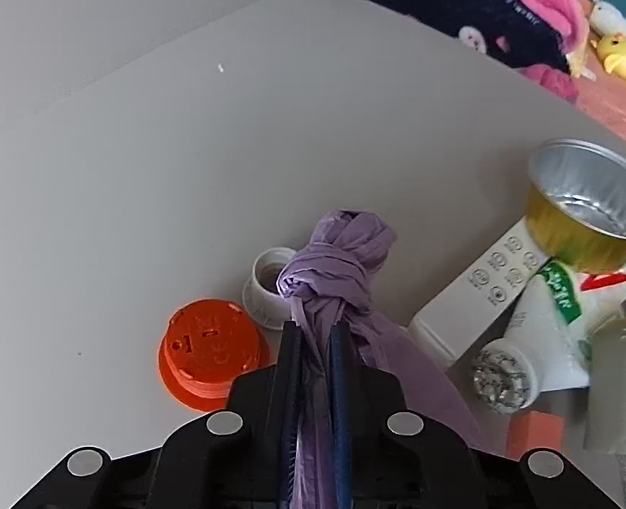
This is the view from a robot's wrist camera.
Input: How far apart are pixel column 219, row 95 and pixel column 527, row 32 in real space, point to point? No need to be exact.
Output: about 16 in
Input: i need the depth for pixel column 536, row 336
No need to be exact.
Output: about 7 in
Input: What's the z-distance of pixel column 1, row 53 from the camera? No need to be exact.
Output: about 8 in
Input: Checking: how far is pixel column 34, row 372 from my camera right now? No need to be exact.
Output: about 7 in
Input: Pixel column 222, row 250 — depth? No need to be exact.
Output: about 9 in
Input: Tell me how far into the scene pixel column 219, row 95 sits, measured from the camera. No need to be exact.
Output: about 11 in
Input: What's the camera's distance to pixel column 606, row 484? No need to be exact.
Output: about 7 in
